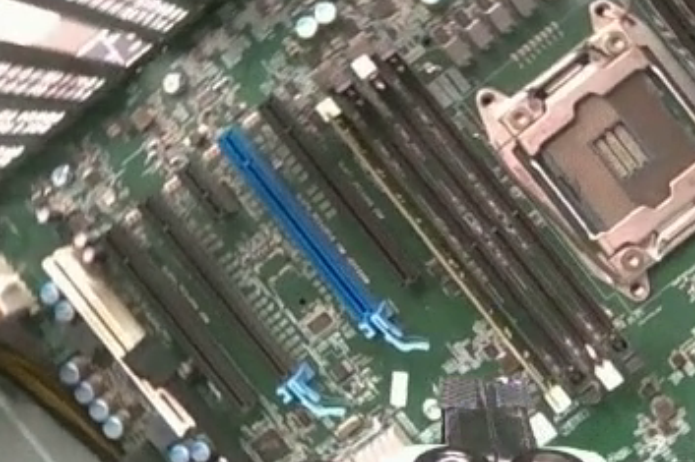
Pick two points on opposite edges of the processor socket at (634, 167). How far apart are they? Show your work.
True size ≈ 8.5 cm
Opposite edges: (553, 65), (689, 236)
Apparent size = sqrt((689 - 553)^2 + (236 - 65)^2) = 218 px
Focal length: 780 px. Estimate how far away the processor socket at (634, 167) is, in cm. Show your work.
Distance = focal length * true size / apparent size = 780 * 8.5 / 218 = 30.4 cm
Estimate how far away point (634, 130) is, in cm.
30.4
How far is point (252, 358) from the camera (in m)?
0.314
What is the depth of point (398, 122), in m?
0.308
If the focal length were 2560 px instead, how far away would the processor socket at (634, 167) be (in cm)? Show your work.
Distance = focal length * true size / apparent size = 2560 * 8.5 / 218 = 99.8 cm
